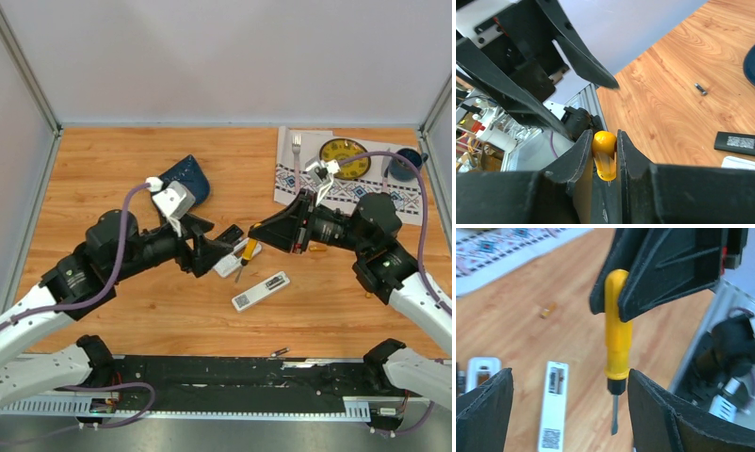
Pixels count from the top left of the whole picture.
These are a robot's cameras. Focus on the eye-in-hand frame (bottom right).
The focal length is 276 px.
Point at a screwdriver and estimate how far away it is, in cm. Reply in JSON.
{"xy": [618, 345], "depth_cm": 18.1}
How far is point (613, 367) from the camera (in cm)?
19.1
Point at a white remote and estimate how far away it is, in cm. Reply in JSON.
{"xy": [554, 406], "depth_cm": 43.4}
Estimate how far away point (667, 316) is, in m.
0.616
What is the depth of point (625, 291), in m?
0.154
